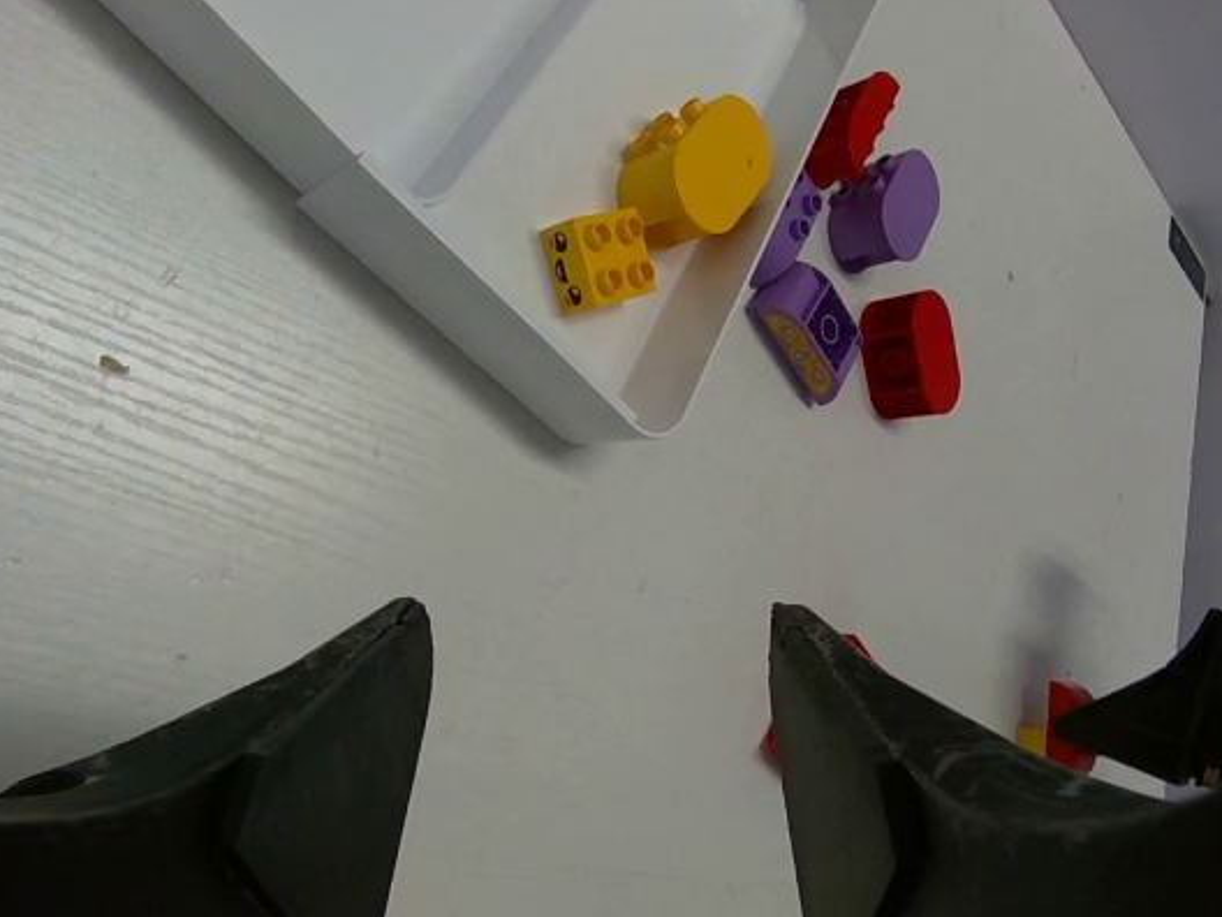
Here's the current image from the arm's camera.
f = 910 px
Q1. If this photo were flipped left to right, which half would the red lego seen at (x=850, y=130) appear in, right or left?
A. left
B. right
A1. A.

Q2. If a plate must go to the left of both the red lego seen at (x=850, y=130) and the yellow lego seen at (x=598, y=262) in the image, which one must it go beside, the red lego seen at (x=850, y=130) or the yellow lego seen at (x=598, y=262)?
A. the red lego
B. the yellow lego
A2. B.

